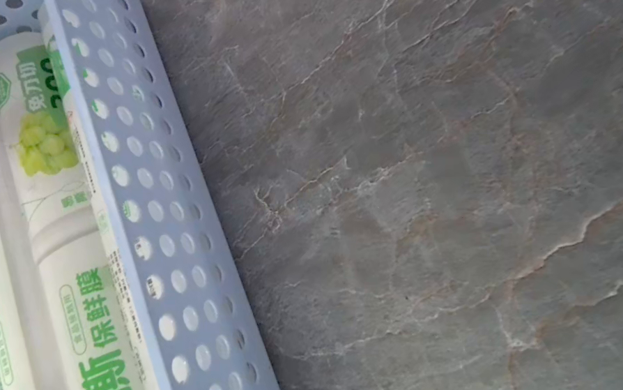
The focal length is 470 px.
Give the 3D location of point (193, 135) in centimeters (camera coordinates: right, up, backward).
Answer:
(-6.6, 3.1, -25.1)

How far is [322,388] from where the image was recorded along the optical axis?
0.221 metres

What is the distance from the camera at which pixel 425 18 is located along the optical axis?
20.9cm

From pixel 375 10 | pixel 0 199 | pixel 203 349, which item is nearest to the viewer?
pixel 203 349

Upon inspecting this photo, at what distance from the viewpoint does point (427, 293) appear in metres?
0.206

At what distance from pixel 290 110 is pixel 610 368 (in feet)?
0.521

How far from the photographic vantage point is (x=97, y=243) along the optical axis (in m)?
0.220

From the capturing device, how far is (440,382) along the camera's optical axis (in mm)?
204

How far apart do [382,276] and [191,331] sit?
0.279 ft

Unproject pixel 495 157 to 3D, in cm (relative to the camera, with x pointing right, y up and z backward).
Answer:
(7.3, 1.5, -19.8)

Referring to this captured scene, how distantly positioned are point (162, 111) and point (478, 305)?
0.548 ft

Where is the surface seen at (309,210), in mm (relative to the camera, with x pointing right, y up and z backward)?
(-2, -6, -226)

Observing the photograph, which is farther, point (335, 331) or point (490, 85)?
point (335, 331)

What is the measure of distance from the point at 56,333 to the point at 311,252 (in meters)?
0.126

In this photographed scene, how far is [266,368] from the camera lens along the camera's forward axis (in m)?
0.221

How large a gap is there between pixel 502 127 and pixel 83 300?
0.653 ft

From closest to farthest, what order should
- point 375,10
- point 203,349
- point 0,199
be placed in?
point 203,349 → point 375,10 → point 0,199

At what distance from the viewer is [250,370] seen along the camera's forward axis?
212 millimetres

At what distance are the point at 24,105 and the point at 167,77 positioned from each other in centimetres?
7.7

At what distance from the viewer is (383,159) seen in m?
0.214

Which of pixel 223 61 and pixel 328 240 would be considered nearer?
pixel 328 240

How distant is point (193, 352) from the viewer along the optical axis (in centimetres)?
17.8

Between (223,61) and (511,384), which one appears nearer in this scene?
(511,384)
